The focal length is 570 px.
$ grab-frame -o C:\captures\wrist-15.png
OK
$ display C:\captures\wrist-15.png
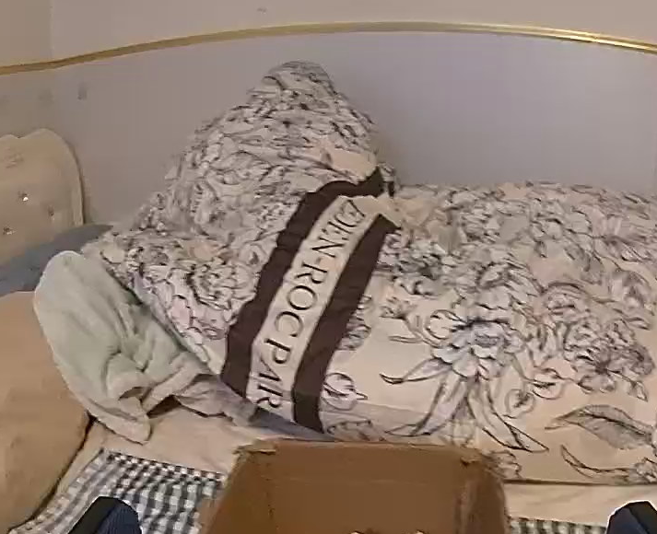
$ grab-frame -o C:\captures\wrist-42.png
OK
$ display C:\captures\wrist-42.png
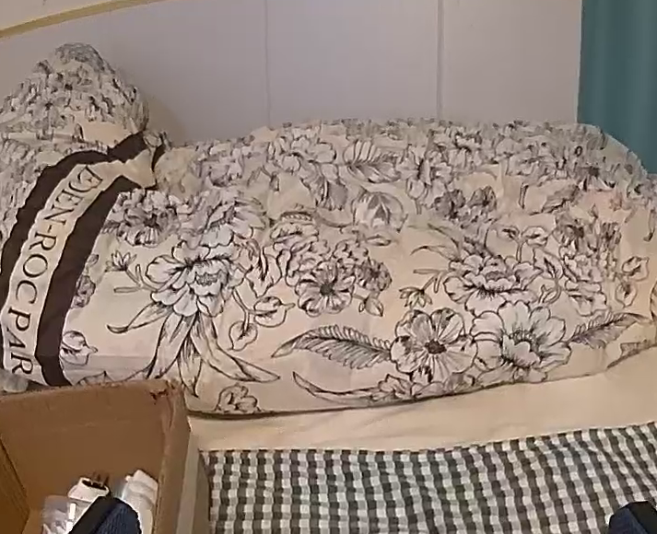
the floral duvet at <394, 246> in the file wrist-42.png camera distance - 73.7 centimeters
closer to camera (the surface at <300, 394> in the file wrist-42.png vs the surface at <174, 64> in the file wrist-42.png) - The surface at <300, 394> in the file wrist-42.png
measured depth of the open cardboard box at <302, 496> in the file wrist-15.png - 50.1 centimeters
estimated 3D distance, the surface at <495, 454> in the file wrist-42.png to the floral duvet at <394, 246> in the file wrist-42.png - 29.9 centimeters
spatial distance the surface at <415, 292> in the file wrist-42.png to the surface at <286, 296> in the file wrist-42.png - 15.4 centimeters
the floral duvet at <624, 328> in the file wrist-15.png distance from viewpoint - 64.9 centimeters
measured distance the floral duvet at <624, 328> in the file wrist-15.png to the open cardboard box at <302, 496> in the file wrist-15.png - 44.9 centimeters
